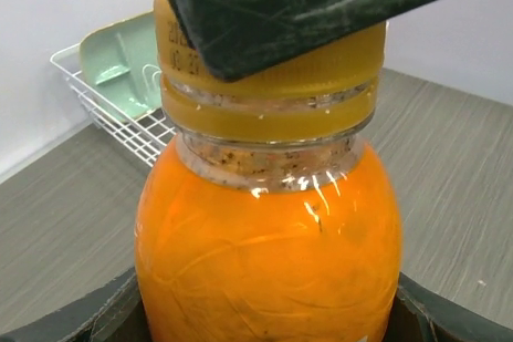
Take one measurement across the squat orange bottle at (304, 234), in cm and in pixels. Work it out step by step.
Real size ≈ 5.8 cm
Opposite edges: (136, 220), (400, 243)
Apparent size = √((400 - 136)² + (243 - 220)²) = 265 px
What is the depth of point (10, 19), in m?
0.568
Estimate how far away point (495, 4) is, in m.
0.649
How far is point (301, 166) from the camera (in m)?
0.080
